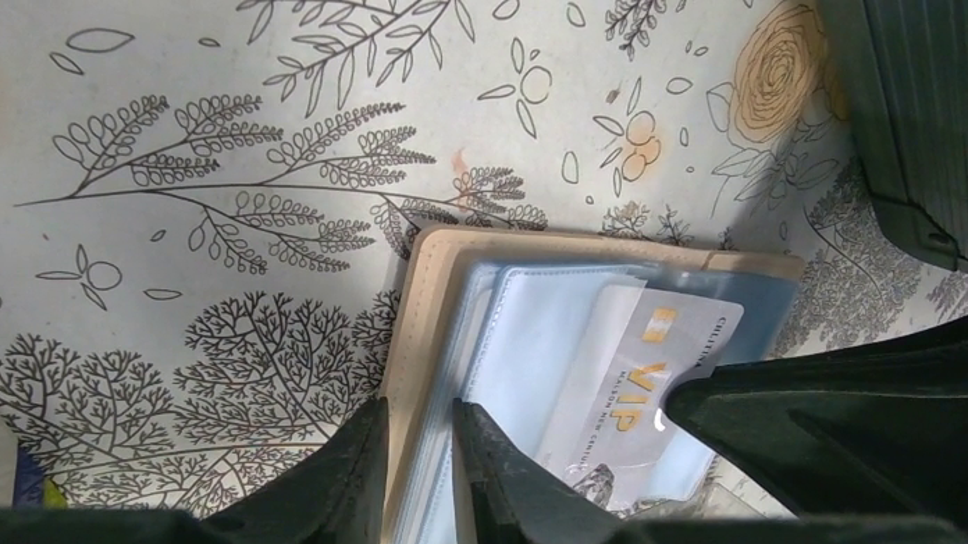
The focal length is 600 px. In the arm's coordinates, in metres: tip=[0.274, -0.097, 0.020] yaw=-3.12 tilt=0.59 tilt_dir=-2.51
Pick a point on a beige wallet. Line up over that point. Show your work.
Beige wallet: pixel (451, 246)
Going straight down, the gripper lands at: (415, 407)
Offset right in the picture ≈ 0.012 m
Offset up in the picture ≈ 0.040 m
Picture right, in the arm's axes = (cos(yaw), sin(yaw)) = (cos(-3.12), sin(-3.12)) = (-1.000, -0.022)
Picture up, in the arm's axes = (-sin(yaw), cos(yaw)) = (0.022, -1.000)
Move = offset right × picture right + offset up × picture up = 0.012 × (-1.000, -0.022) + 0.040 × (0.022, -1.000) = (-0.011, -0.040) m
Target = tip + move = (0.274, -0.097) + (-0.011, -0.040) = (0.263, -0.137) m
Length of the move = √((-0.011)² + (-0.040)²) = 0.041 m
Lined up before the move (within 0.02 m)? 0.041 ≥ 0.02, so no
